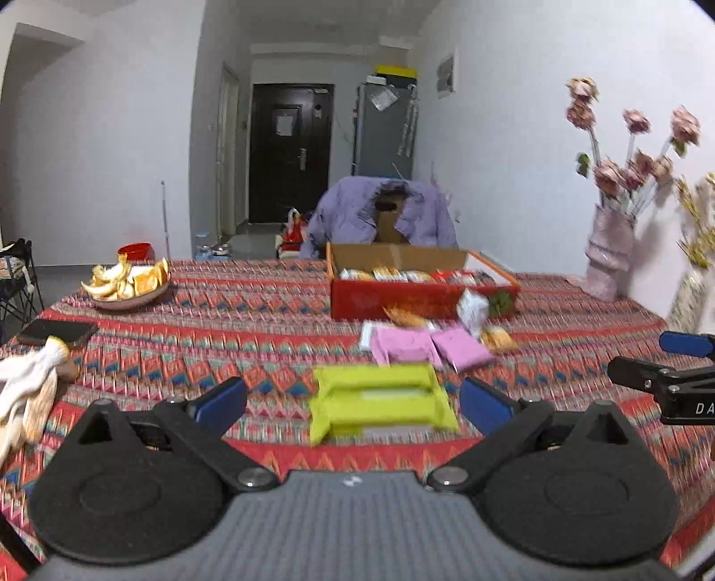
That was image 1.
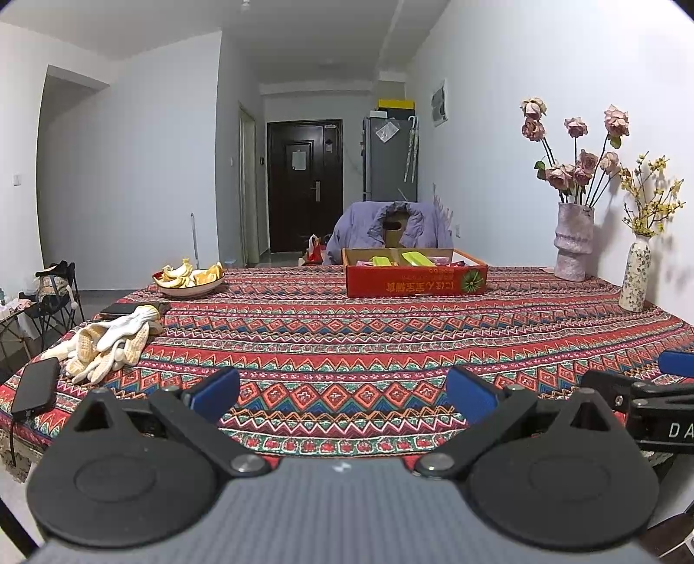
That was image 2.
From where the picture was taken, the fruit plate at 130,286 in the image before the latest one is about 51.8 cm away.
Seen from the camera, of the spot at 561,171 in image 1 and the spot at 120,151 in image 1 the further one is the spot at 120,151 in image 1.
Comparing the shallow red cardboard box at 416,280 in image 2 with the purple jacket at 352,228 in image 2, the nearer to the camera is the shallow red cardboard box.
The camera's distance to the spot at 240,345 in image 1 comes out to 43.4 cm.
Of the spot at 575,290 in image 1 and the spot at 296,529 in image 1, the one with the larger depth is the spot at 575,290 in image 1.
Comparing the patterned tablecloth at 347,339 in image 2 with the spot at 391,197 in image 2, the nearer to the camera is the patterned tablecloth at 347,339 in image 2.
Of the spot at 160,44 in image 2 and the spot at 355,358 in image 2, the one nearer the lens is the spot at 355,358 in image 2.
